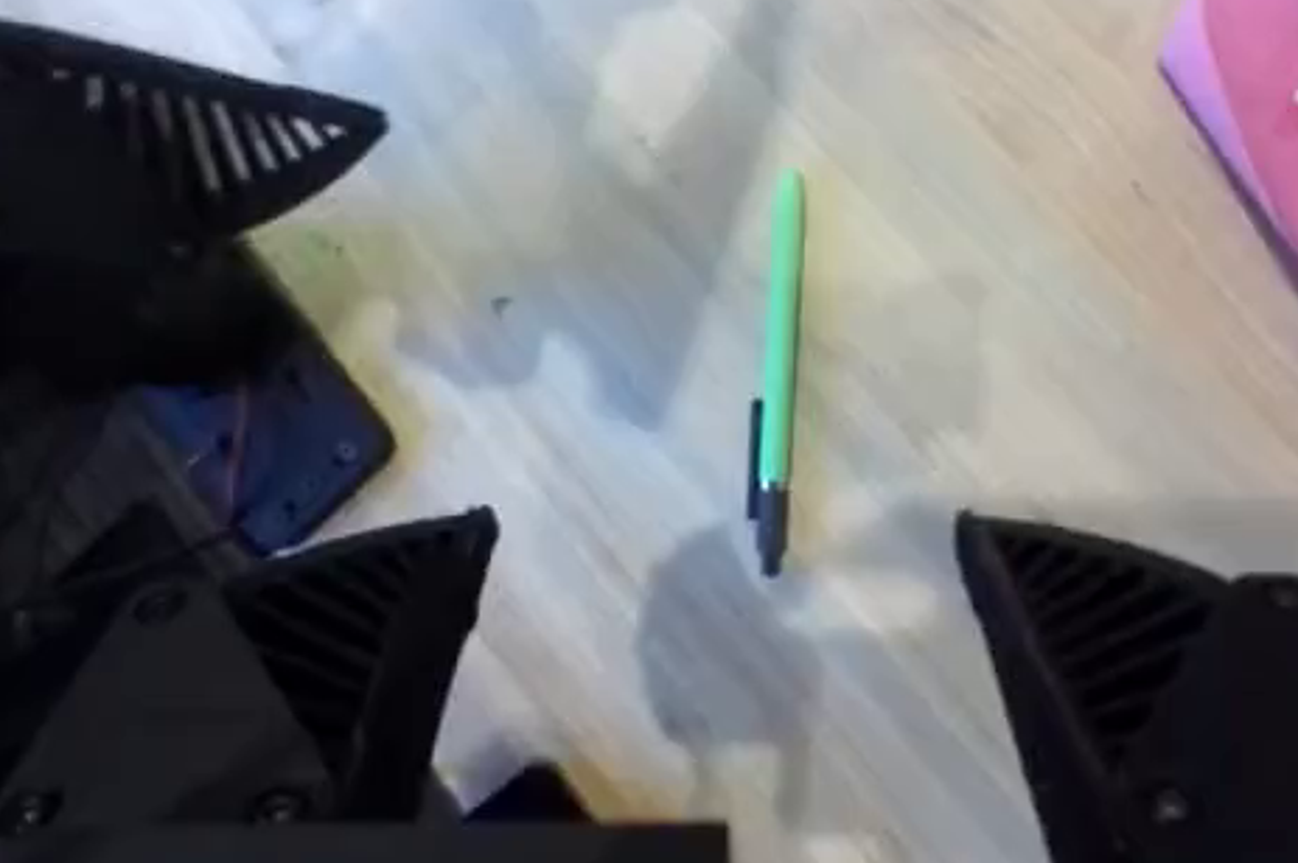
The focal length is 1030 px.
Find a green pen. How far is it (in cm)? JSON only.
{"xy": [775, 407], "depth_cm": 36.6}
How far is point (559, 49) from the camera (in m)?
0.397
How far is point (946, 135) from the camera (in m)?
0.363
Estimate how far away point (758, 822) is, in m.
0.371
